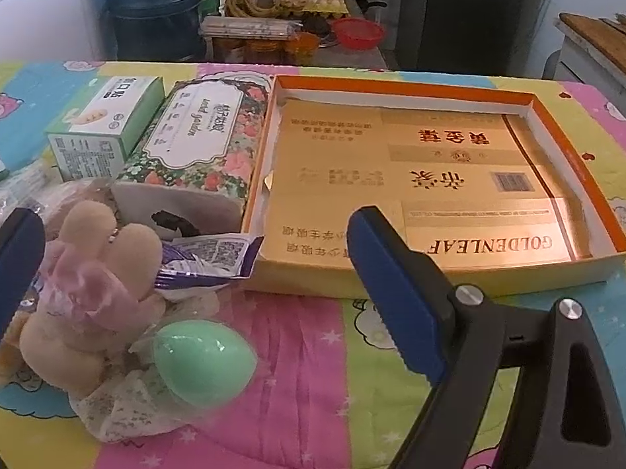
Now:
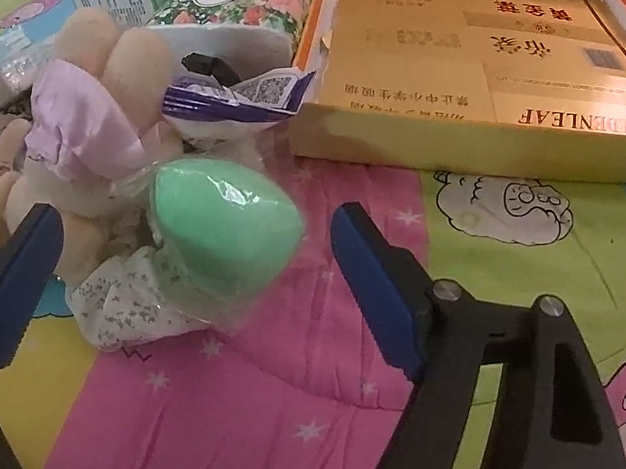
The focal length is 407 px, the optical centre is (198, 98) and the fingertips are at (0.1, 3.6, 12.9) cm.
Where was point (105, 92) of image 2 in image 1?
[113, 276]
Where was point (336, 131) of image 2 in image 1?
[277, 277]
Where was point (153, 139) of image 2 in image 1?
[147, 305]
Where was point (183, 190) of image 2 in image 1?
[176, 348]
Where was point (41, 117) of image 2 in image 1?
[57, 285]
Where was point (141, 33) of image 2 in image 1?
[135, 227]
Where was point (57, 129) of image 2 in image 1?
[72, 295]
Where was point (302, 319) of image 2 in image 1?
[253, 413]
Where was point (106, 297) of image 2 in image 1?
[111, 407]
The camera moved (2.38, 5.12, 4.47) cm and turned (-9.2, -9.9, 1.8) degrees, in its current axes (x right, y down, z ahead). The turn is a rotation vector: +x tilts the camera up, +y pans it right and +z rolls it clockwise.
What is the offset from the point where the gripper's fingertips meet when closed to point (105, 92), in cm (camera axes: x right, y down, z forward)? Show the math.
Same point in image 1: (113, 276)
Lens distortion: too large to triangulate
Depth ≈ 12.4 cm
Right of the camera = (x - centre x) · depth / focal length = (105 - 198) · 12.4 / 407 = -2.8 cm
Down from the camera = (y - centre y) · depth / focal length = (92 - 98) · 12.4 / 407 = -0.2 cm
Offset = (right, down, depth) - fingertips = (-2.8, -0.2, 12.4) - (0.1, 3.6, 12.9) = (-2.9, -3.8, -0.5) cm
Between the fingers? no
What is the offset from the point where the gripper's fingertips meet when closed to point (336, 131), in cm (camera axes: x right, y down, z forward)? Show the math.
Same point in image 1: (277, 277)
Lens distortion: too large to triangulate
Depth ≈ 17.2 cm
Right of the camera ≈ 6.1 cm
Down from the camera ≈ 1.5 cm
Offset = (right, down, depth) - fingertips = (6.1, 1.5, 17.2) - (0.1, 3.6, 12.9) = (6.0, -2.1, 4.3) cm
Between the fingers? no
